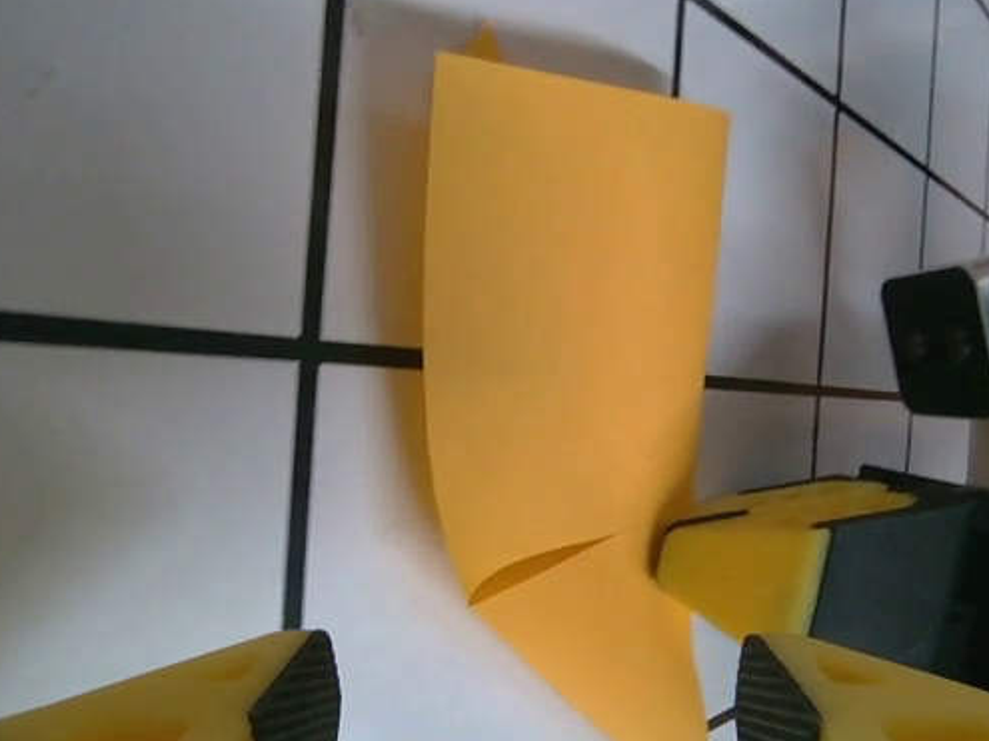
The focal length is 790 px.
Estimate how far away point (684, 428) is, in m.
0.197
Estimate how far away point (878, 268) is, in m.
0.308
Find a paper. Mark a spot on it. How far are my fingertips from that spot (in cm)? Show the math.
Where the fingertips would meet: at (537, 667), depth: about 9.4 cm
Paper: at (572, 236), depth: about 16.3 cm
Forward = object depth - fingertip depth = 16.3 - 9.4 = 6.9 cm
Right of the fingertips: about 0.8 cm
Down from the fingertips: about -6.4 cm
Straight-line distance = sqrt(forward^2 + right^2 + down^2) = sqrt(6.9^2 + 0.8^2 + (-6.4)^2) = 9.4 cm
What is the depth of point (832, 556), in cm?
17.2
